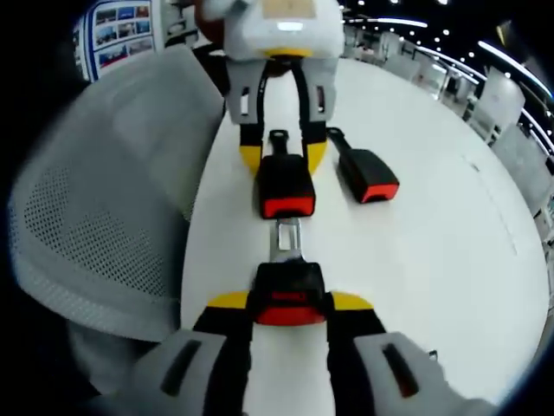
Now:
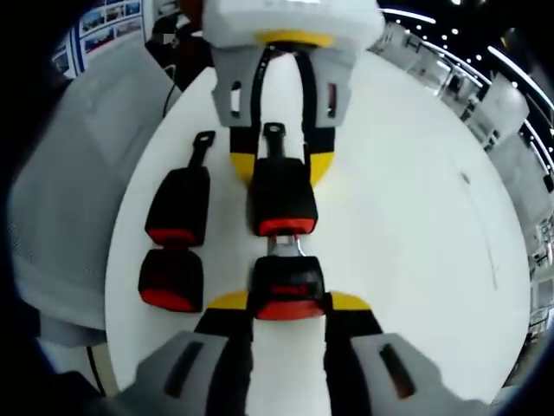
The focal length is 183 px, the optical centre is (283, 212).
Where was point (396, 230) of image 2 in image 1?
[438, 202]
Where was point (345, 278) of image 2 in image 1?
[418, 233]
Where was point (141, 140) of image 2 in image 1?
[202, 138]
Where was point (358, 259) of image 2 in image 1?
[422, 220]
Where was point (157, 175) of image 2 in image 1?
[239, 163]
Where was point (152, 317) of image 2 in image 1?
hidden
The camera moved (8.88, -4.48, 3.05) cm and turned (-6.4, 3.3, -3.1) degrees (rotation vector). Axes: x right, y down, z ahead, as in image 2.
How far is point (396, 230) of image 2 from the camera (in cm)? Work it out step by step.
Match in image 1: (438, 202)
Lens distortion: too large to triangulate
Estimated depth ≈ 17.5 cm
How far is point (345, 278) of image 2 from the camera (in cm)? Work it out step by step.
Match in image 1: (418, 233)
Lens distortion: too large to triangulate
Estimated depth ≈ 14.7 cm
